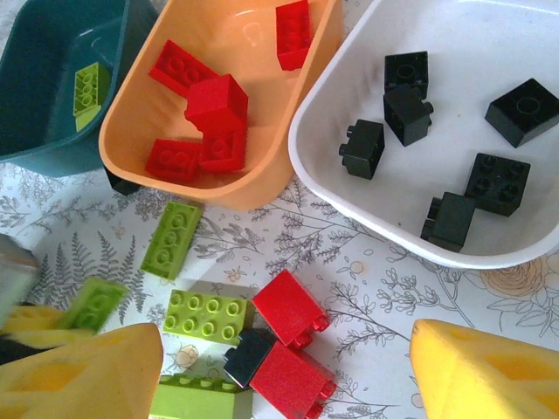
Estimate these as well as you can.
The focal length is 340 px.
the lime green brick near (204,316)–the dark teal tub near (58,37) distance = 0.415 metres
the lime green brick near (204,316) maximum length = 0.065 metres
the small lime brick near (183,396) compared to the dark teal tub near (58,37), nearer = the small lime brick
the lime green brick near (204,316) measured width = 0.030 metres
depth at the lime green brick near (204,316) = 0.245 metres
